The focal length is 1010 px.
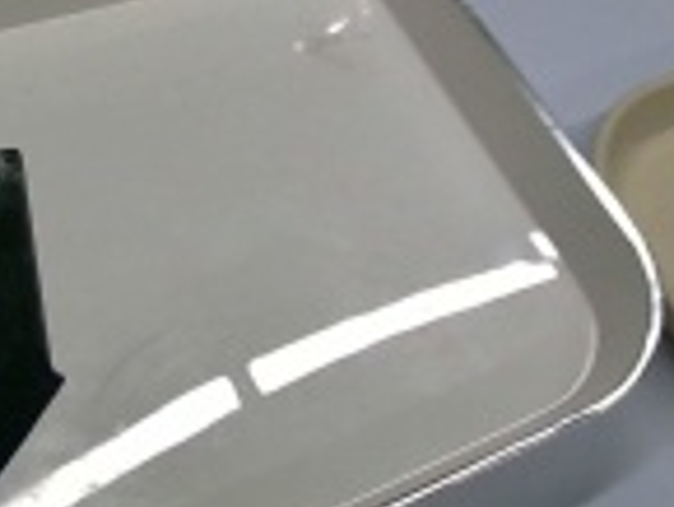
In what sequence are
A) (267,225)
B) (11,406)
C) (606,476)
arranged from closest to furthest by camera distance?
(11,406)
(606,476)
(267,225)

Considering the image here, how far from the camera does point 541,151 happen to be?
8.40 inches

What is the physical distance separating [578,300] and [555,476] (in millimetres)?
39

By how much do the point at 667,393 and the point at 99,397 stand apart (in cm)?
10.8

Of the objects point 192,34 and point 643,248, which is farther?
point 192,34

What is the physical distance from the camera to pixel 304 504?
18.1 cm

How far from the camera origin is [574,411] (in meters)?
0.186

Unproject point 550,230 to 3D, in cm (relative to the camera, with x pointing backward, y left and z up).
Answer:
(-21.4, -4.6, 0.5)

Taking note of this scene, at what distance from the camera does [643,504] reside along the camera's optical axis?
0.184m

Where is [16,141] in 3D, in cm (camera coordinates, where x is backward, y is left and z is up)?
(-22.2, 6.7, 2.4)

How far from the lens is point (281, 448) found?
187mm

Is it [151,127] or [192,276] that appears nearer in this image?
[192,276]

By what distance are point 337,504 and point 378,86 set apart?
101mm

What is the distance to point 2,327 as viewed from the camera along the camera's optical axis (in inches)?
3.47

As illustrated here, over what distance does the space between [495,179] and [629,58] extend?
0.057 m

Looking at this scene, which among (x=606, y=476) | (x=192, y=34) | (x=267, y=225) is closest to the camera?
(x=606, y=476)

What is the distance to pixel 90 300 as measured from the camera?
0.662ft

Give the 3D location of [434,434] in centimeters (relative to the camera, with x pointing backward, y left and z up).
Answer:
(-18.9, -1.9, -3.3)

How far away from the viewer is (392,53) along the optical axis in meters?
0.244

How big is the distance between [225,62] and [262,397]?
0.086 m

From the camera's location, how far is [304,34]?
9.65 inches
